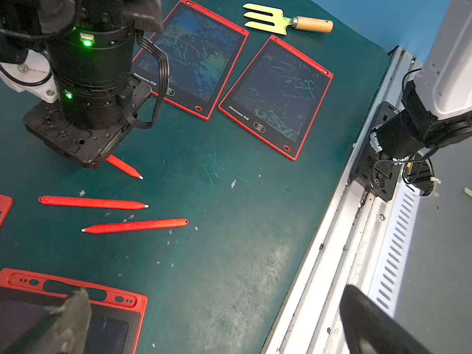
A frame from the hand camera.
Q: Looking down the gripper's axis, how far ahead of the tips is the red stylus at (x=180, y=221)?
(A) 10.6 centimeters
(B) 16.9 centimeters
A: B
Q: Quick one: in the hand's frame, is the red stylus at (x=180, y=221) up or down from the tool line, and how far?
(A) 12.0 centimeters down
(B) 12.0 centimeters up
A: A
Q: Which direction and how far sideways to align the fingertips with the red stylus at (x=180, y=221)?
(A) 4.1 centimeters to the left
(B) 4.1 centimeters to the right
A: A
